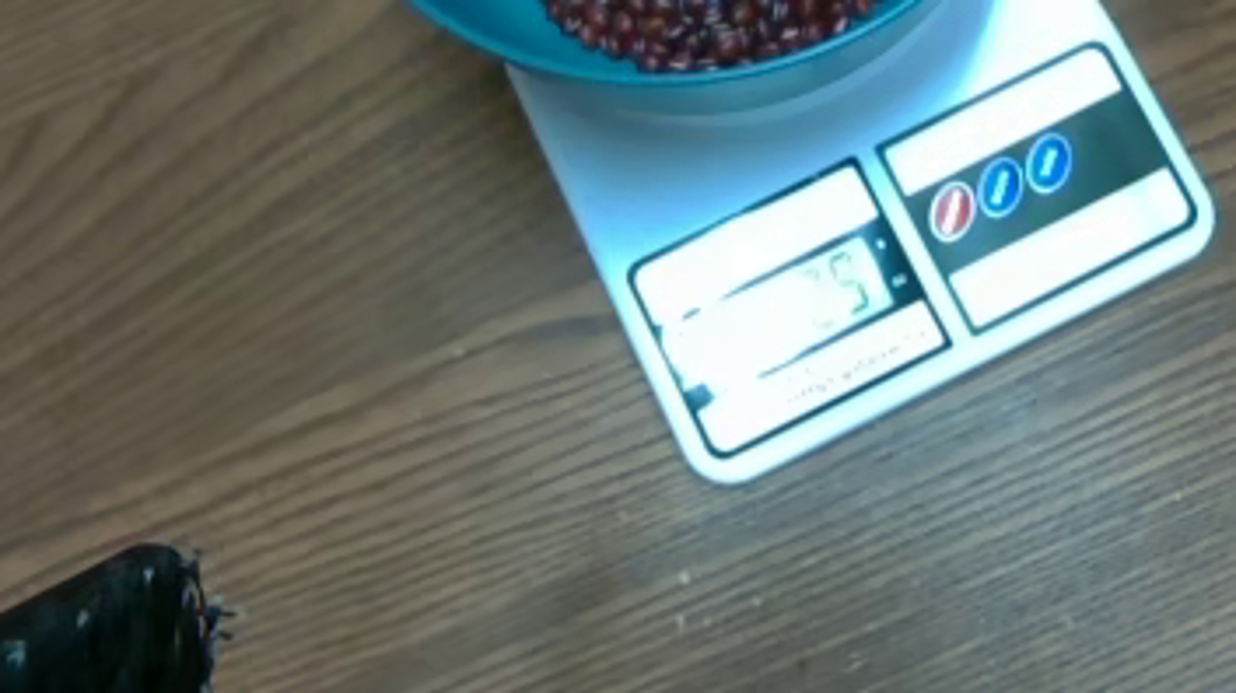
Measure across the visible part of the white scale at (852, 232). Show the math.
Physical size ~ 15.2 cm
Edge pixels: (605, 287), (1129, 50)
Size in pixels = sqrt((1129 - 605)**2 + (287 - 50)**2) = 575 px
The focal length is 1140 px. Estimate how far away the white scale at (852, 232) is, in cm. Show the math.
Depth = focal length * physical size / size in pixels = 1140 * 15.2 / 575 = 30.1 cm
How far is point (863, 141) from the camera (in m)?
0.300
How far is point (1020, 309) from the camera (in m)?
0.292
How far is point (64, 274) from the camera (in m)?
0.331
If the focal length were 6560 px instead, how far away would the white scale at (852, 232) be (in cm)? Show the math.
Depth = focal length * physical size / size in pixels = 6560 * 15.2 / 575 = 173.4 cm
